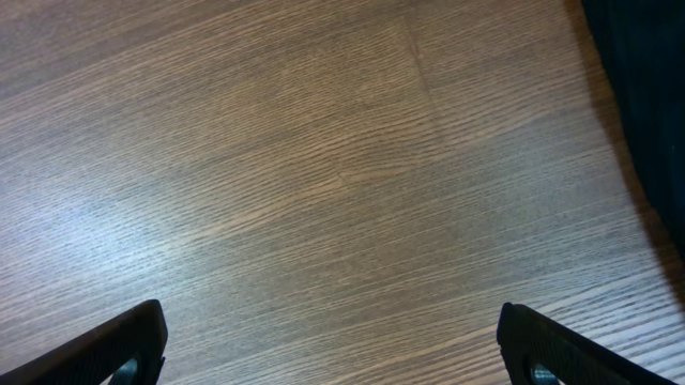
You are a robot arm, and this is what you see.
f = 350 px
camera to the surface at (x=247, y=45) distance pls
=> About 24.7 centimeters.
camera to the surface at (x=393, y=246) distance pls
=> About 23.8 centimeters.
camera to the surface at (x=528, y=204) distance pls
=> About 23.5 centimeters.
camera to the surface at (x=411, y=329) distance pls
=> About 23.5 centimeters.
